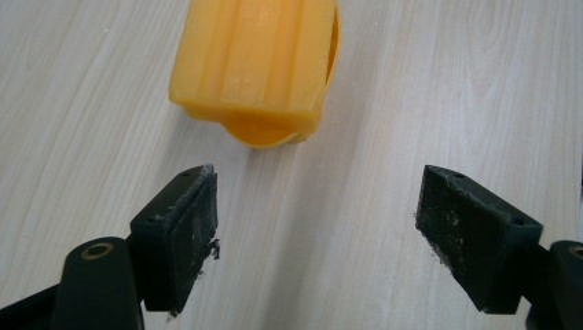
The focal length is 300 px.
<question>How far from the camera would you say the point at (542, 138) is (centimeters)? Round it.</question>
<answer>Roughly 20 centimeters.</answer>
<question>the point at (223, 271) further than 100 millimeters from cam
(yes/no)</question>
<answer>Yes.</answer>
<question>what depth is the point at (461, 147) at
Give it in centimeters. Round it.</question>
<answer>Roughly 20 centimeters.</answer>
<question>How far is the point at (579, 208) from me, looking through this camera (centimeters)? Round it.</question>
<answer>Roughly 19 centimeters.</answer>
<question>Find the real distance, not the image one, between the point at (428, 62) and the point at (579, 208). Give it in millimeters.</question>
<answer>Roughly 137 millimeters.</answer>
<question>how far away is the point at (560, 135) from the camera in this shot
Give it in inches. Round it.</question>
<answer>Roughly 8 inches.</answer>
